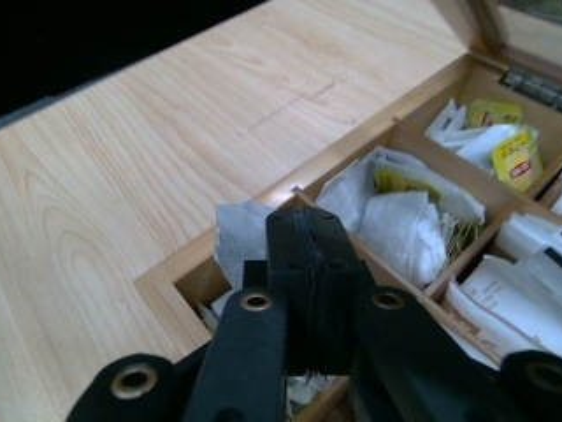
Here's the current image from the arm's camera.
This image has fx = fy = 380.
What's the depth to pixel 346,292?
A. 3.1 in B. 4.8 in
A

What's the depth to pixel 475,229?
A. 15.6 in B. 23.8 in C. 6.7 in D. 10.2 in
C

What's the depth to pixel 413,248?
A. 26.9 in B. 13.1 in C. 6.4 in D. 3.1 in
C

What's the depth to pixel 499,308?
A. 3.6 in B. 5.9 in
B

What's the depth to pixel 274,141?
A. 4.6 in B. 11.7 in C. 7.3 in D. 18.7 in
B

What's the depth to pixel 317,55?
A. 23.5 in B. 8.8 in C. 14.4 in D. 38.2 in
C

